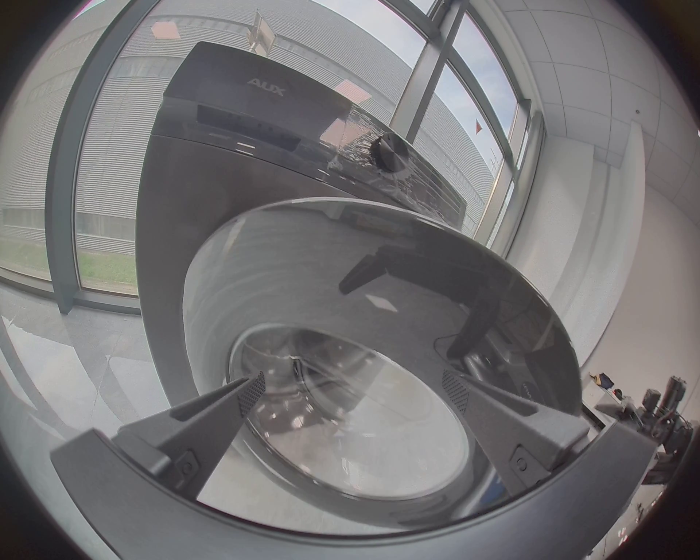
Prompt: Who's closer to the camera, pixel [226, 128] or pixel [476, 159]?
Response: Pixel [226, 128], by the look of it.

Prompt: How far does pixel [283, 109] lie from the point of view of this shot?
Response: About 15.4cm.

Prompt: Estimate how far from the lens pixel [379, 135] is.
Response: That's 22.6cm.

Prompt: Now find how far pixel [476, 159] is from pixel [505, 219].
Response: Approximately 84.5cm.

